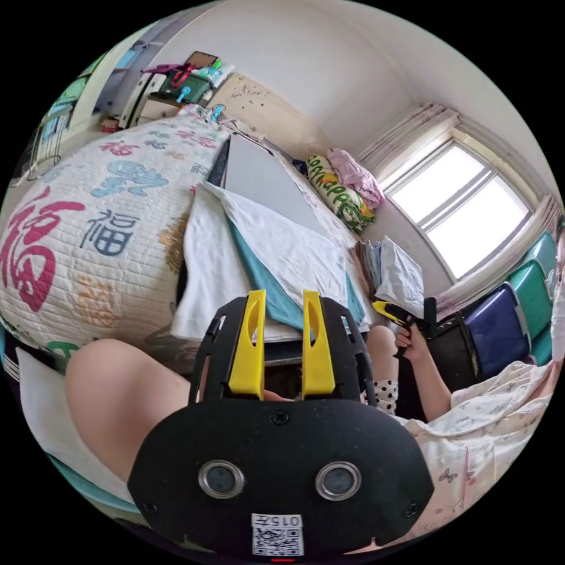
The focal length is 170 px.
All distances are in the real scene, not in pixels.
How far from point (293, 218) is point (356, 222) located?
4.678 ft

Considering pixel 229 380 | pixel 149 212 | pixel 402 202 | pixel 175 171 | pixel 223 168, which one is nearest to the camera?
pixel 229 380

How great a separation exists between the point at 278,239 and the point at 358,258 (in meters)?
0.696

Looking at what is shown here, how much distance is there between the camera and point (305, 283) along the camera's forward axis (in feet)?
1.356

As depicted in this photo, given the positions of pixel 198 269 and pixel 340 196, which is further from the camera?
pixel 340 196

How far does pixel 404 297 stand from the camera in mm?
679

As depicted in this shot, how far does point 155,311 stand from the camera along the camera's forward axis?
201mm

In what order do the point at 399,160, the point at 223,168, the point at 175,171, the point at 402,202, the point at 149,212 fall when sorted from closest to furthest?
the point at 149,212 < the point at 175,171 < the point at 223,168 < the point at 399,160 < the point at 402,202

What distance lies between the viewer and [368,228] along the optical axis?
179.4 cm

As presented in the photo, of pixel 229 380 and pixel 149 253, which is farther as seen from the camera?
pixel 149 253

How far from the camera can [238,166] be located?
58.7cm

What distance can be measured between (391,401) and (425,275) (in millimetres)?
1411

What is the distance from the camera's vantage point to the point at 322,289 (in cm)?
45.4

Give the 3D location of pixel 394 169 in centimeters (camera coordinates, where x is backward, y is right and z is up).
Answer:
(-149.9, 140.7, 151.4)

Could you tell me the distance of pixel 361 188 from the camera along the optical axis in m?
1.424

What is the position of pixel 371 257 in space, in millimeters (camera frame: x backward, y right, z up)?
(-905, 520, 187)

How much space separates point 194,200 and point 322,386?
0.441 metres

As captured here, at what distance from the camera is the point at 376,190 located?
4.726ft

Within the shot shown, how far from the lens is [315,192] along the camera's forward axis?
159.2cm

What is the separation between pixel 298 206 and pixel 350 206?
3.522 feet

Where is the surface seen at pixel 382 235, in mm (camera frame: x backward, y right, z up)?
(-1634, 1112, 600)

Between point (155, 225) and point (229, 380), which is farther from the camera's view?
point (155, 225)

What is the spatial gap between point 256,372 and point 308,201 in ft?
3.655
